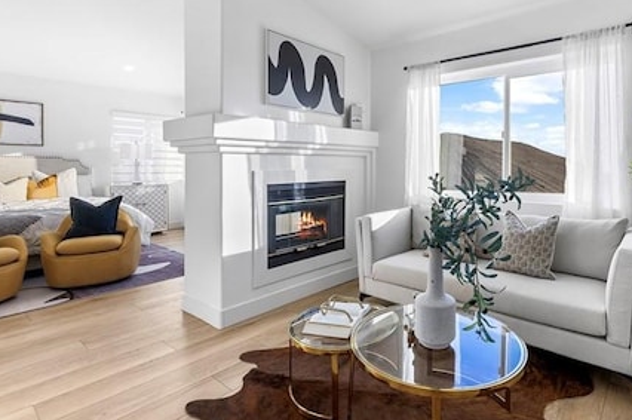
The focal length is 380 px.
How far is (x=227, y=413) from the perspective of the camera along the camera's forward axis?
6.27ft

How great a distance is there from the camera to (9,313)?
10.7 feet

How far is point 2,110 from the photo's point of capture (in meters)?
5.58

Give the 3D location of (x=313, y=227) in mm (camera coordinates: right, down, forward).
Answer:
(11, 146, 3475)

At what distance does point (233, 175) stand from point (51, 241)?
1.96 metres

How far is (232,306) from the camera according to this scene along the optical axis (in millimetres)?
2878

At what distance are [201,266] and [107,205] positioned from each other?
5.18ft

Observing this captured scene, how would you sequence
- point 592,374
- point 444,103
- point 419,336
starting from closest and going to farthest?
point 419,336
point 592,374
point 444,103

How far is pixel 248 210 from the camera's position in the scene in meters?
2.93

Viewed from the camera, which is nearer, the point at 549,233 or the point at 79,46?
the point at 549,233

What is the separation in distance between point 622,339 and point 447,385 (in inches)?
43.7

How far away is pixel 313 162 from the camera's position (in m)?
3.34

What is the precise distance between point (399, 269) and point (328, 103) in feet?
5.49

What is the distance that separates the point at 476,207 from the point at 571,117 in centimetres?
169

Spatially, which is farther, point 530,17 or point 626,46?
point 530,17

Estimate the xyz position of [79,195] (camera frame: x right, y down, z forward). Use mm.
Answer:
(-3142, -243, 5851)

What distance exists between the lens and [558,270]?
236 cm

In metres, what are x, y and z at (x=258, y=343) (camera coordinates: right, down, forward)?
(-0.33, 0.83, 2.60)

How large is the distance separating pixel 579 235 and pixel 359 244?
1.53 metres

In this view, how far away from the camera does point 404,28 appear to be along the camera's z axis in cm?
337

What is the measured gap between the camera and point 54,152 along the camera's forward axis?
6.00 meters

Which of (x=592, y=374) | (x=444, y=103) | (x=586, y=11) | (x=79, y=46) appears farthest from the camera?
(x=79, y=46)

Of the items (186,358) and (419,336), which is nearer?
(419,336)
